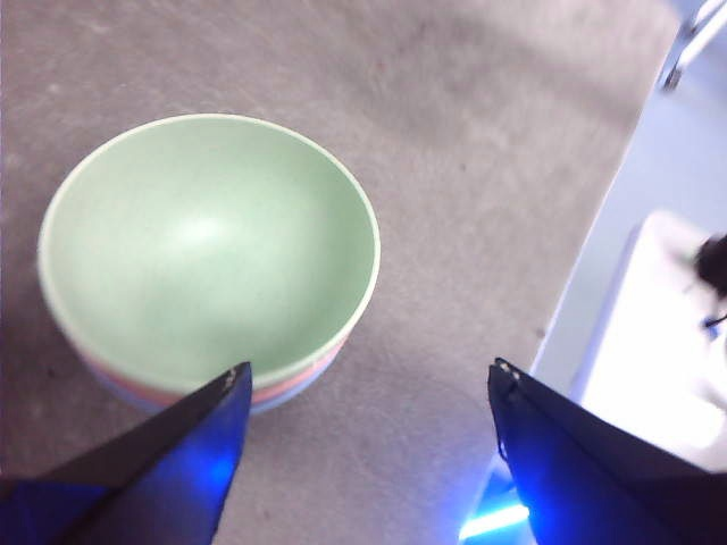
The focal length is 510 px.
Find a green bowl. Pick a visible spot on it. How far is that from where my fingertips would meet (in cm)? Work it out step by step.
Where the fingertips would meet: pixel (371, 377), depth: about 13.3 cm
Green bowl: pixel (208, 243), depth: about 32.7 cm
Ahead = object depth - fingertip depth = 32.7 - 13.3 = 19.4 cm
Right of the fingertips: about -10.4 cm
Down from the fingertips: about -4.6 cm
Total distance = sqrt(ahead^2 + right^2 + down^2) = sqrt(19.4^2 + (-10.4)^2 + (-4.6)^2) = 22.5 cm
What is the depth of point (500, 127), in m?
0.499
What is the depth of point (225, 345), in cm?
30.3
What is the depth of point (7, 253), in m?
0.330
